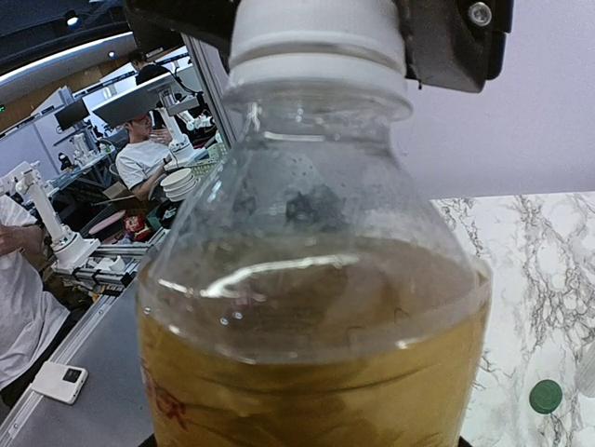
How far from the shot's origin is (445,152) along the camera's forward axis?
60.5 centimetres

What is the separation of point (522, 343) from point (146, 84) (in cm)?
101.6

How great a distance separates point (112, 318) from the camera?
603mm

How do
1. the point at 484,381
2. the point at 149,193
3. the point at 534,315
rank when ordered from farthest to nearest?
1. the point at 149,193
2. the point at 534,315
3. the point at 484,381

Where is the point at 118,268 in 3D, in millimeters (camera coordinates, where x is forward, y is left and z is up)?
(752, 447, -125)

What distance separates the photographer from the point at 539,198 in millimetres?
515

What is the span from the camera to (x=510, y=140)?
0.534 metres

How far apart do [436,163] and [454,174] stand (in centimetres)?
4.7

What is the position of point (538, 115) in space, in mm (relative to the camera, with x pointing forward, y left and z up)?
(483, -499, 209)

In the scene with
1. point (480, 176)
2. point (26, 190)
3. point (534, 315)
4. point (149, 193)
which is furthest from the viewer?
point (149, 193)

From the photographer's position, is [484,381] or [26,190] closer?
[484,381]

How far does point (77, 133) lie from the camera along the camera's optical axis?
8.438 ft

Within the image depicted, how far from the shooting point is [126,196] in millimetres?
2580

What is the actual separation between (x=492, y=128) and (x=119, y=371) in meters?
0.842

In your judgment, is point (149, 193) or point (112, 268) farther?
point (149, 193)

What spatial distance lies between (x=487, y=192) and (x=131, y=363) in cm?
79.1

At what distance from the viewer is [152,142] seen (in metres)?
1.843

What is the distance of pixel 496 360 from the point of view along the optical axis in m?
0.309

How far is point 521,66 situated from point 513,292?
418mm

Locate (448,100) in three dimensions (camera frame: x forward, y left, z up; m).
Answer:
(0.544, -0.311, 0.235)

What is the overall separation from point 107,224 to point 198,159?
5.736 feet

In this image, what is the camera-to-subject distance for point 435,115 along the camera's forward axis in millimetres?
573

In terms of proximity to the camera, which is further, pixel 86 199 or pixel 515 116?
pixel 86 199
